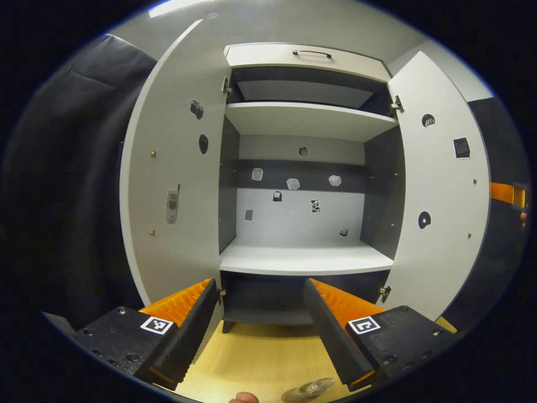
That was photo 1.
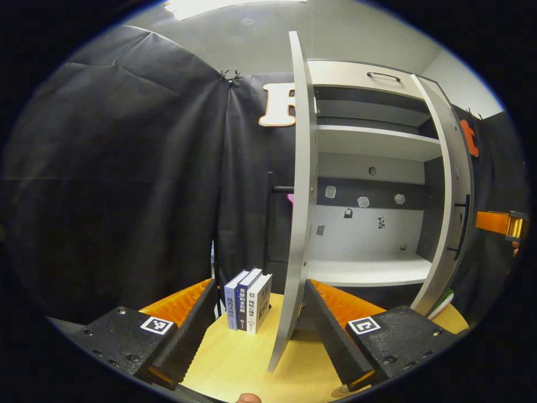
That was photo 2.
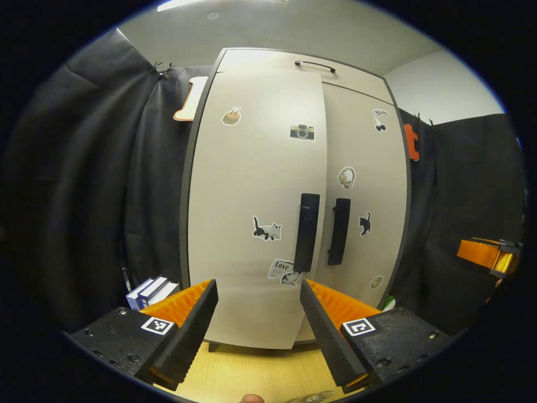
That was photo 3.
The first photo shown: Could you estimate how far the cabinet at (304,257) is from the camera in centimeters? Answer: 45.9 centimetres
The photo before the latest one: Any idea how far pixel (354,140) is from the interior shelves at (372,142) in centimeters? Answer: 6.1 centimetres
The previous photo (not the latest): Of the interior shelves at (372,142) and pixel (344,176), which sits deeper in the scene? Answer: pixel (344,176)
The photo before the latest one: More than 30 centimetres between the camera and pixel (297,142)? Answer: no
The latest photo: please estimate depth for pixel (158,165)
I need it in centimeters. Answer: 32.0 centimetres
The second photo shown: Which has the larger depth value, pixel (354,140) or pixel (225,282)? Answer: pixel (225,282)
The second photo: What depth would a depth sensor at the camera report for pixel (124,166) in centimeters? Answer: 39.9 centimetres
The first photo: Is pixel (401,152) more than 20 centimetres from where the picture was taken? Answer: yes
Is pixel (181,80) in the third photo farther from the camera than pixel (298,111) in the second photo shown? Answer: yes
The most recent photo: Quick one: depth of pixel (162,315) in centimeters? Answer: 6.8 centimetres
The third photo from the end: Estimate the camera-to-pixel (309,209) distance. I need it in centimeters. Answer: 64.4 centimetres
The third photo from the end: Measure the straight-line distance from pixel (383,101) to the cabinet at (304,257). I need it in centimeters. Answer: 60.5 centimetres
